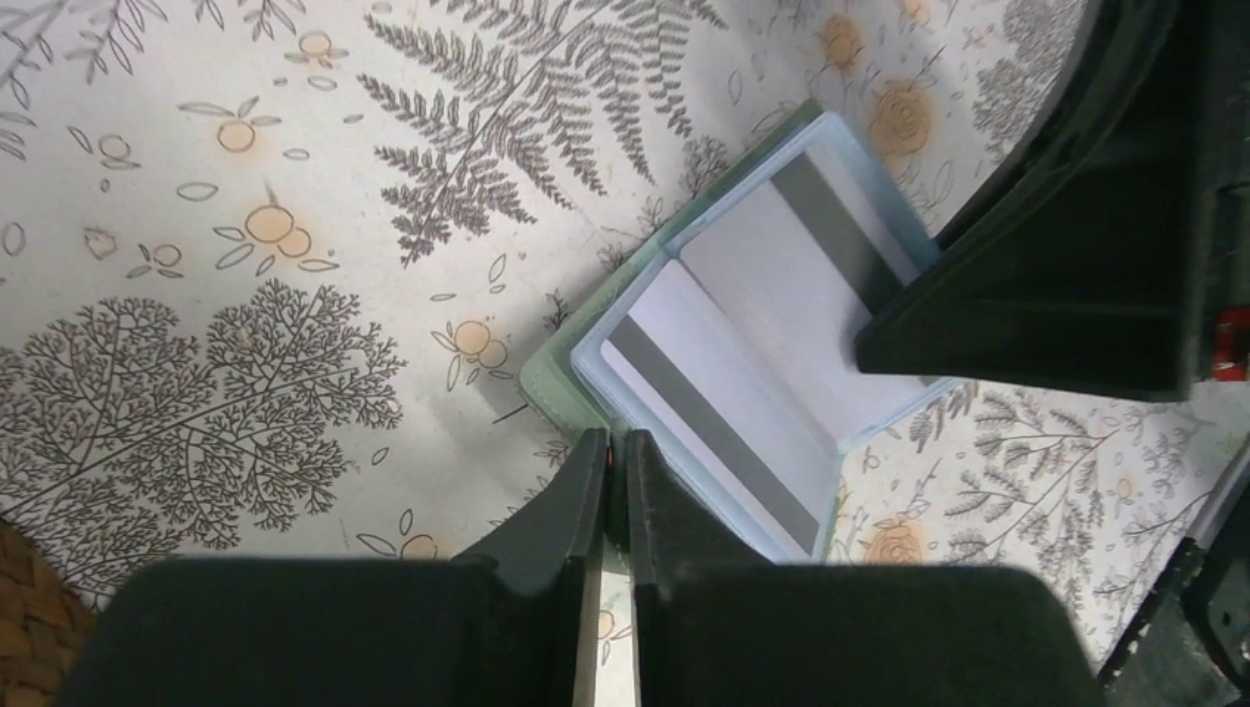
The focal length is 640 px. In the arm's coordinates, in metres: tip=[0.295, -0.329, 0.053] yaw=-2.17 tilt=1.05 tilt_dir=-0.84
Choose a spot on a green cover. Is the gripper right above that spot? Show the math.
Green cover: at (557, 396)
Going straight down, the gripper lands at: (564, 440)
Offset right in the image ≈ -0.012 m
Offset up in the image ≈ 0.010 m
Image right, in the arm's axes = (cos(yaw), sin(yaw)) = (cos(-2.17), sin(-2.17)) = (-0.564, -0.826)
Image up, in the arm's axes = (-sin(yaw), cos(yaw)) = (0.826, -0.564)
Move = offset right * image right + offset up * image up = -0.012 * (-0.564, -0.826) + 0.010 * (0.826, -0.564) = (0.015, 0.004) m
Goal = tip + move = (0.295, -0.329) + (0.015, 0.004) = (0.310, -0.325) m
Length of the move = sqrt(0.015^2 + 0.004^2) = 0.016 m
Lined up (within 0.02 m)? 0.016 < 0.02, so yes
